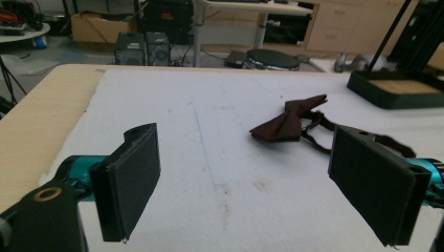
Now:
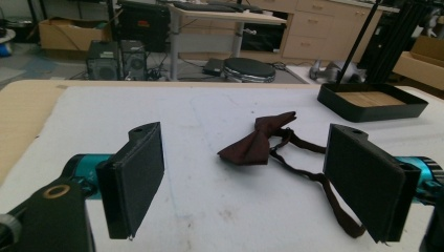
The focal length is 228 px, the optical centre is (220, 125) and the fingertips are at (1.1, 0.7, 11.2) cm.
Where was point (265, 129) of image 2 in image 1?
[296, 110]
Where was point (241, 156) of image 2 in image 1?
[273, 134]
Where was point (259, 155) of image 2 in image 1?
[291, 133]
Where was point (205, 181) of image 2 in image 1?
[239, 155]
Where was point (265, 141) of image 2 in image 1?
[297, 120]
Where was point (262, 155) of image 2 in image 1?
[294, 133]
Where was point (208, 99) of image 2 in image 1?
[237, 84]
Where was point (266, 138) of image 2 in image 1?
[298, 118]
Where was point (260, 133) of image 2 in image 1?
[292, 113]
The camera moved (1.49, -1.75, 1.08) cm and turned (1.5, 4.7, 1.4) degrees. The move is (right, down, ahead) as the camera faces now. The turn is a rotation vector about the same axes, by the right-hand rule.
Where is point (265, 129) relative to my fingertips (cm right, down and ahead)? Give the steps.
Same point in image 1: (296, 110)
Lens distortion: small
Corrected for the turn = (296, 110) rotated by (-1.5, -4.7, -1.4) degrees = (275, 115)
Shift in y = 115 - 129 = -14 px
Pixels from centre = 115 - 125 = -10 px
Depth = (focal length * move down - pixels from centre * move ahead) / shift = (228 * (-1.75) - (-10) * 1.08) / (-14) = (-399 - (-10.8)) / (-14) = -388.2 / (-14) = 27.7 cm
Right of the camera = (x - centre x) * depth / focal length = (265 - 220) * 27.7 / 228 = 5.5 cm
Down from the camera = (y - centre y) * depth / focal length = (129 - 125) * 27.7 / 228 = 0.5 cm
From the fingertips = (right, down, depth) - fingertips = (5.5, 0.5, 27.7) - (1.1, 0.7, 11.2) = (4.4, -0.2, 16.5) cm
Between the fingers? no
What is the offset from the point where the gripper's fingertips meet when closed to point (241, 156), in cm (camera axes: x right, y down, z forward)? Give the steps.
Same point in image 1: (273, 134)
Lens distortion: small, but the point shifts too little to triangulate reliably
Depth ~ 23.8 cm
Right of the camera = (x - centre x) * depth / focal length = (241 - 220) * 23.8 / 228 = 2.2 cm
Down from the camera = (y - centre y) * depth / focal length = (156 - 125) * 23.8 / 228 = 3.2 cm
From the fingertips = (right, down, depth) - fingertips = (2.2, 3.2, 23.8) - (1.1, 0.7, 11.2) = (1.1, 2.5, 12.6) cm
Between the fingers? no
